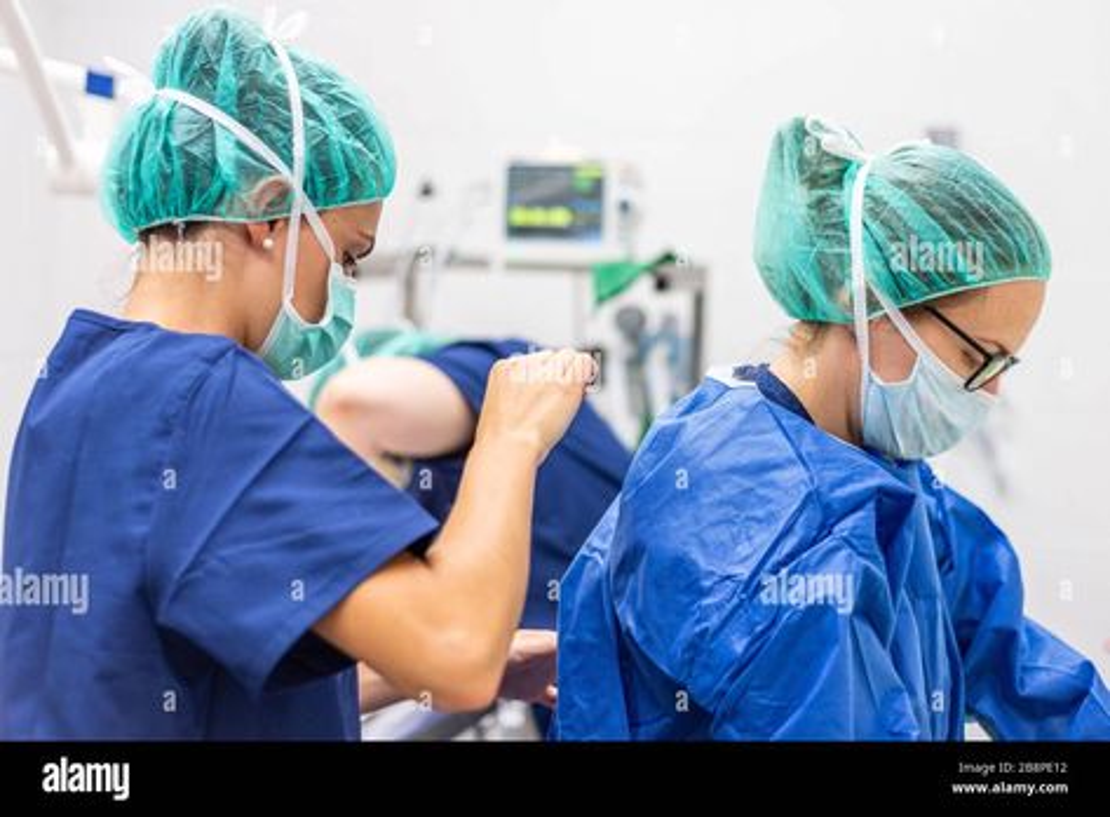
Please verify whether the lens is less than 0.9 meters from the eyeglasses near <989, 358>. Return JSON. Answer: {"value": false}
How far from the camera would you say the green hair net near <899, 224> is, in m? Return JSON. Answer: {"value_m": 1.62}
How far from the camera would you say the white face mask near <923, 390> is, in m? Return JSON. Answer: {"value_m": 1.66}
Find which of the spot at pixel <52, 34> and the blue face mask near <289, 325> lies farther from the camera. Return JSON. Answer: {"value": "spot at pixel <52, 34>"}
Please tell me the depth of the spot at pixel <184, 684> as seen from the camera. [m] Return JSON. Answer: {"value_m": 1.48}
